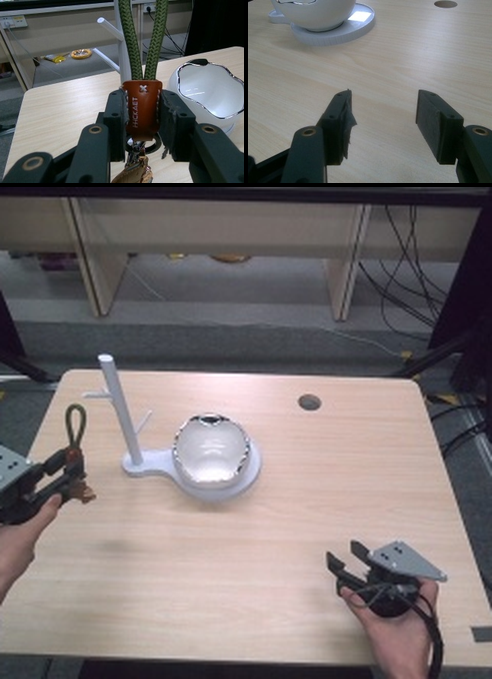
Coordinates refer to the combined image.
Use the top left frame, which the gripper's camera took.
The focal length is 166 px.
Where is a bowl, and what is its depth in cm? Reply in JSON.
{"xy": [211, 91], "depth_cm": 34.3}
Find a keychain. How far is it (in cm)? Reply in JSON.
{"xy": [141, 109], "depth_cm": 9.5}
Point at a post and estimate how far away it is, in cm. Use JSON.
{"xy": [121, 46], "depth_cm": 20.6}
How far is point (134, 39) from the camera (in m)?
0.098
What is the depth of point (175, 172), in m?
0.256
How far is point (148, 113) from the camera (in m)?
0.096
